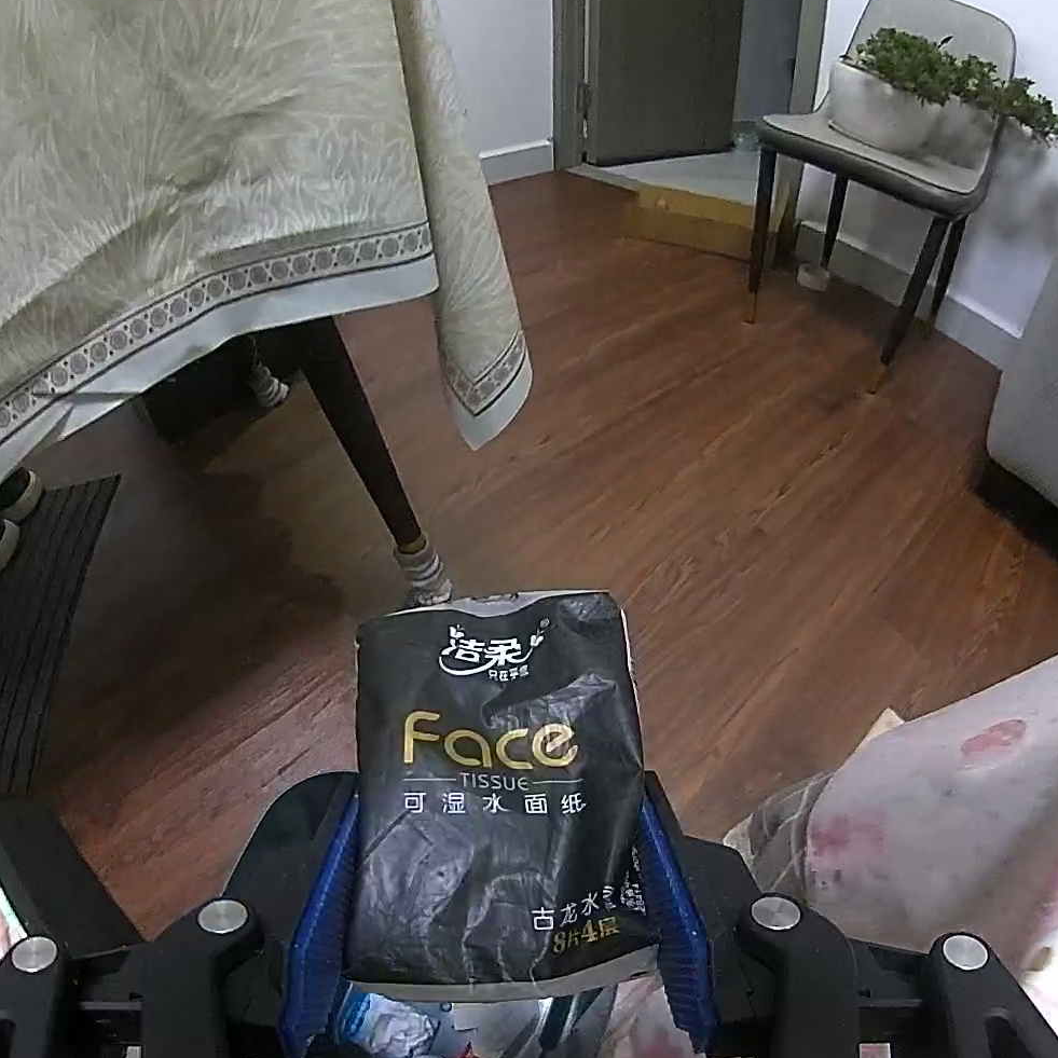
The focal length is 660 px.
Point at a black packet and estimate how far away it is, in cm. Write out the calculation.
Location: (496, 714)
Edge pixels: (359, 807), (643, 787)
Size in the image = √((643 - 359)² + (807 - 787)²) = 285 px
Actual size ≈ 4.8 cm
Depth = focal length · actual size / size in the image = 660 · 4.8 / 285 = 11.1 cm
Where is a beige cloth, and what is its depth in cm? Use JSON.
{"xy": [184, 134], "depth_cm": 25.7}
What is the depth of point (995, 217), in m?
0.925
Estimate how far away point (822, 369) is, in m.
1.088
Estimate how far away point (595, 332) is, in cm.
115.4
